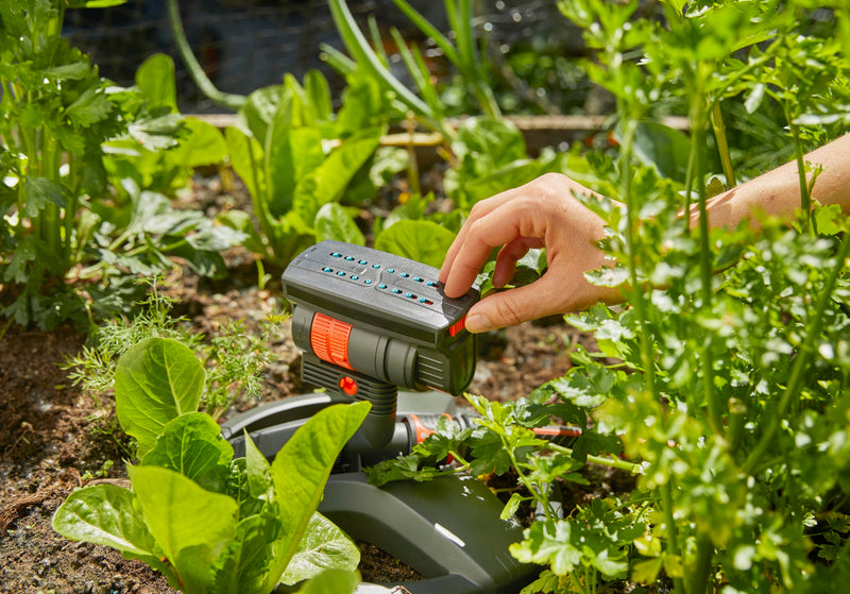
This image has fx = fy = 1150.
What would you say the width of the broad green leaf at pixel column 155, row 388 is (cm)?
=> 5.6 cm
Is the orange adjustment dial more than 6 cm in width?
=> no
To pick up the green leaf cluster at pixel column 305, row 162, how wide is it across (cm)?
=> 14.4 cm
Tell me the distance between the camera and the orange adjustment dial. (in cm)
=> 76.6 cm
how long the orange adjustment dial in real life
(in cm)
=> 4.1 cm
